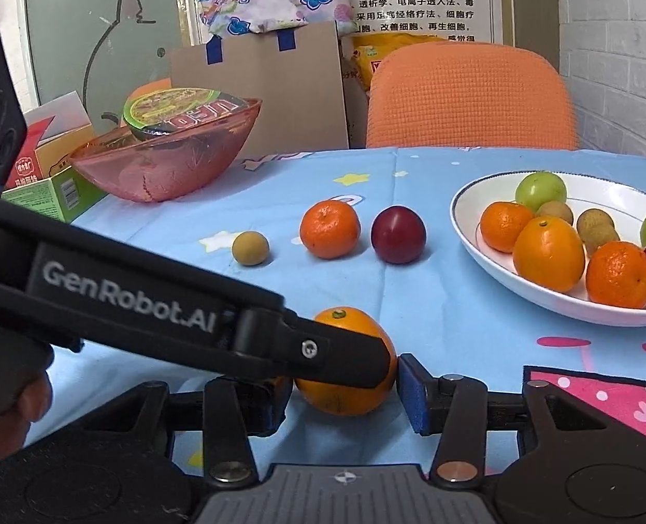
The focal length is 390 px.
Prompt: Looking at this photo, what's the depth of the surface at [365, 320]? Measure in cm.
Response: around 14.6cm

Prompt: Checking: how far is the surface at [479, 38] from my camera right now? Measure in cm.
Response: around 85.6cm

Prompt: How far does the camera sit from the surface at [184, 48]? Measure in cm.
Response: around 80.2cm

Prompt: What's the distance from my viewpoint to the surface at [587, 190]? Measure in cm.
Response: around 27.3cm

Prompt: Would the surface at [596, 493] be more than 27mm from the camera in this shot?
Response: yes

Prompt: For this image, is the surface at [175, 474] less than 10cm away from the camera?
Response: yes

